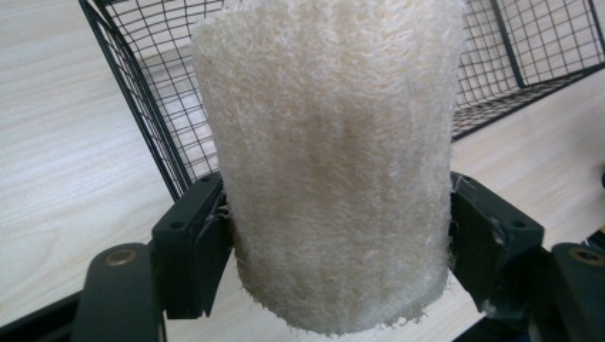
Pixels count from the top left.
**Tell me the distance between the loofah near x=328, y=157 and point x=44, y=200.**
Approximately 24.3 cm.

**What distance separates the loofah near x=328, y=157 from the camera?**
About 5.1 cm.

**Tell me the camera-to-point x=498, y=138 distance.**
About 33.3 cm from the camera.

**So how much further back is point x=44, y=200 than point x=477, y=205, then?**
About 13.7 cm.

